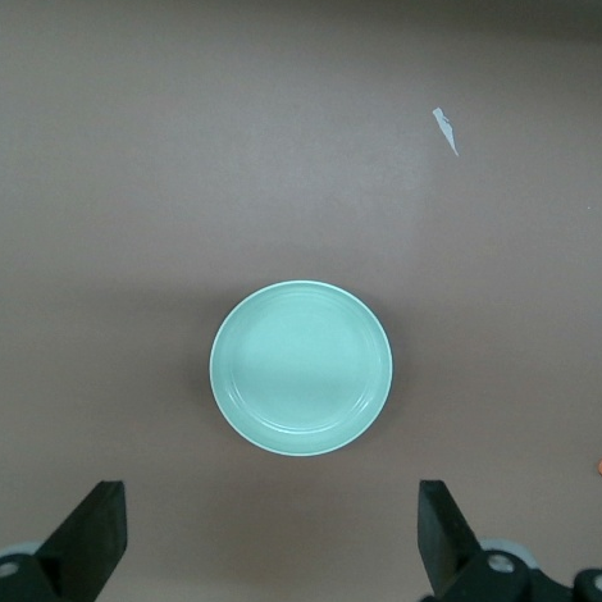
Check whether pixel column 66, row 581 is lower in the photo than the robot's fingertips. yes
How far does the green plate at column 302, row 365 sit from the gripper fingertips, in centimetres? 39.1
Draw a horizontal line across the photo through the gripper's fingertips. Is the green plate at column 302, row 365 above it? yes
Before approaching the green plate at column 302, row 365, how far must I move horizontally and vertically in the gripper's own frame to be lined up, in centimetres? right: 0.7, down: 4.1
